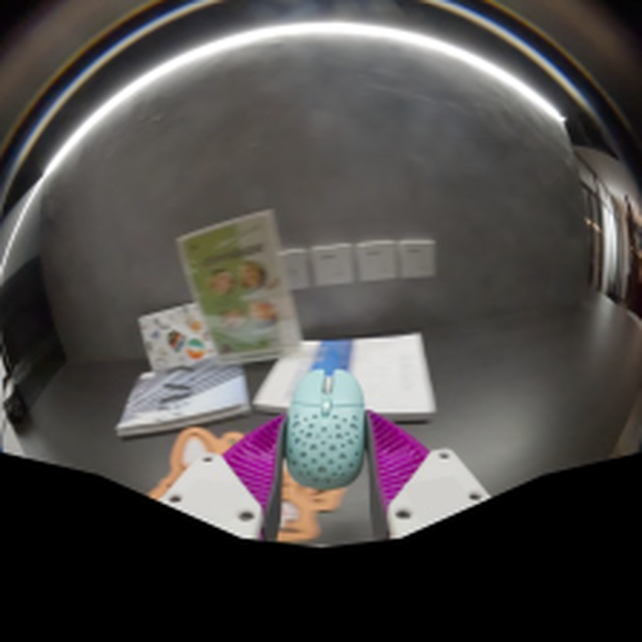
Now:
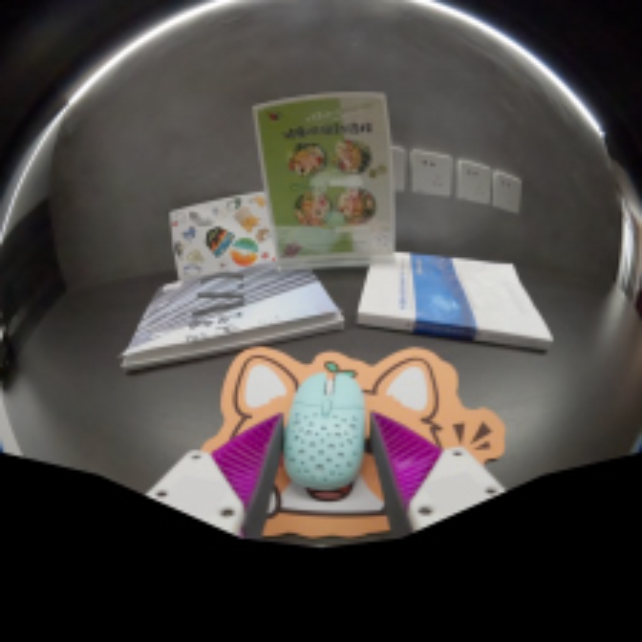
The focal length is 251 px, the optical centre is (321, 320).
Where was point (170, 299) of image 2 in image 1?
[146, 386]
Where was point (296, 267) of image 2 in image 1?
[230, 362]
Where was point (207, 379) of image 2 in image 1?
[166, 445]
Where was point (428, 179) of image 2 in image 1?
[329, 270]
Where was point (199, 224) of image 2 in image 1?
[161, 328]
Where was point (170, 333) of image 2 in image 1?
[146, 414]
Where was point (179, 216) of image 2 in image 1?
[146, 321]
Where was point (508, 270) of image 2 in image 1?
[411, 342]
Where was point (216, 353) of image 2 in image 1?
[172, 430]
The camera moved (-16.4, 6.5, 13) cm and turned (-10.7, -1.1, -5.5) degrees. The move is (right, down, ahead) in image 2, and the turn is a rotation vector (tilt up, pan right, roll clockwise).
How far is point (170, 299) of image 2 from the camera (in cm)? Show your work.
Same point in image 1: (146, 386)
Lens distortion: too large to triangulate
Depth: about 37.7 cm
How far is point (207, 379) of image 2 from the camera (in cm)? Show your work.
Same point in image 1: (166, 445)
Lens distortion: too large to triangulate
Depth: about 25.0 cm
